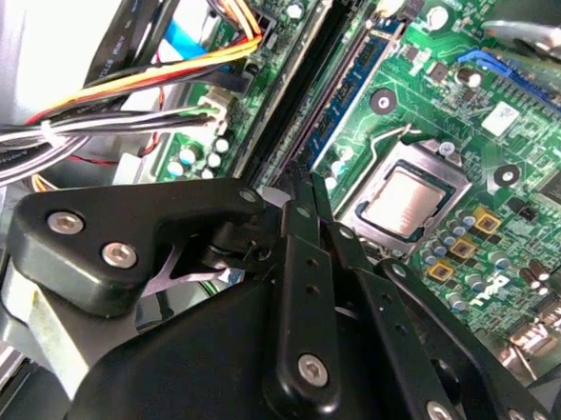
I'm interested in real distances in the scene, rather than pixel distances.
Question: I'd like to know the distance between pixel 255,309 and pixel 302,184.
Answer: 7.9 centimeters

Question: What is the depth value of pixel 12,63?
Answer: 18.8 centimeters

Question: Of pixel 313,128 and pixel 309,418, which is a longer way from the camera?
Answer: pixel 313,128

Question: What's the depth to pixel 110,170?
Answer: 21.0 centimeters

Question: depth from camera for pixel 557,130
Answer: 17.7 centimeters

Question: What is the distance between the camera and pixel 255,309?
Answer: 8.3 centimeters

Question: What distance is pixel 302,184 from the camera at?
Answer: 15.3 centimeters

